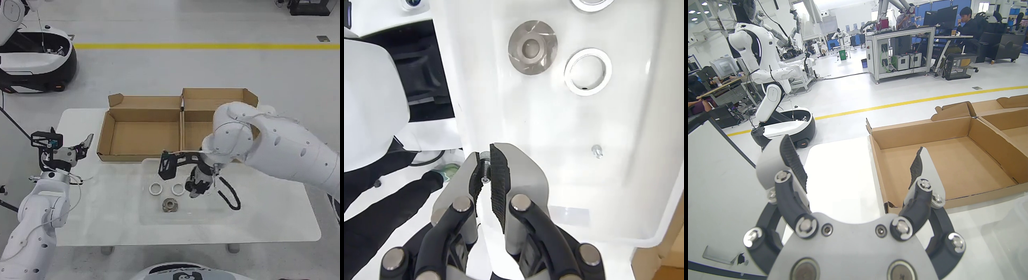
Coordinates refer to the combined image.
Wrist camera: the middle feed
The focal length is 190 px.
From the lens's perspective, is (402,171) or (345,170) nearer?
(345,170)

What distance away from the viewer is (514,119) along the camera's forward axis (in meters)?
0.275

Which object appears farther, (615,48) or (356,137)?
(356,137)

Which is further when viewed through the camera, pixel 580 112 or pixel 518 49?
pixel 580 112

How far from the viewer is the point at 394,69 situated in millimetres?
324

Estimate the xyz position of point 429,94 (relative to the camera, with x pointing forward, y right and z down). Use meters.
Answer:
(0.707, -0.319, -0.165)

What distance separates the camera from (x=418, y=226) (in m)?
1.475

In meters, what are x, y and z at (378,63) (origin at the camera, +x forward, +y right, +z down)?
(0.289, -0.210, -0.118)

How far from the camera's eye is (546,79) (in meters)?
0.244

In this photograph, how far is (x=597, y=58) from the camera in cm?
22.4

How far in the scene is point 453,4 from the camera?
23.0 centimetres

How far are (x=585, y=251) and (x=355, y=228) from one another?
89.5 cm

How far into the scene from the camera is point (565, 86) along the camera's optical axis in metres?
0.243

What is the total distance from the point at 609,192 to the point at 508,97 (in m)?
0.205

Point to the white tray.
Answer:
(636, 112)

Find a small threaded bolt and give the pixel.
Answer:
(485, 170)

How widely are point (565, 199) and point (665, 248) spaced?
144 millimetres

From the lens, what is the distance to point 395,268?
0.060 metres

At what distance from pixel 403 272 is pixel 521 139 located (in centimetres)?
23.4

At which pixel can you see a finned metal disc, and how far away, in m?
[533,52], 0.217 m
